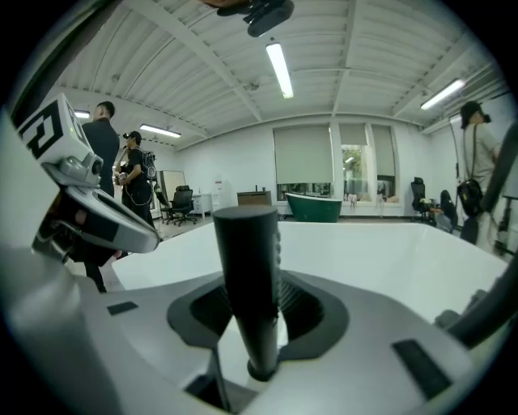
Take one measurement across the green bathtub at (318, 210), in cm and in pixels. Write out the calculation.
Physical size ≈ 104.0 cm
Edges: (290, 206), (339, 213)
Size in pixels = √((339 - 290)² + (213 - 206)²) = 49 px
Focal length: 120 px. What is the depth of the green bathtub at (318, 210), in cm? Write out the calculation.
Depth = focal length × physical size / size in pixels = 120 × 104.0 / 49 = 254.7 cm
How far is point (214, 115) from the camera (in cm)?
258.9
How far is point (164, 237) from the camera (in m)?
2.057
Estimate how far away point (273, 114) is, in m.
2.658
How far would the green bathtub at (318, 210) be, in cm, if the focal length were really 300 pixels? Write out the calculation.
Depth = focal length × physical size / size in pixels = 300 × 104.0 / 49 = 636.7 cm
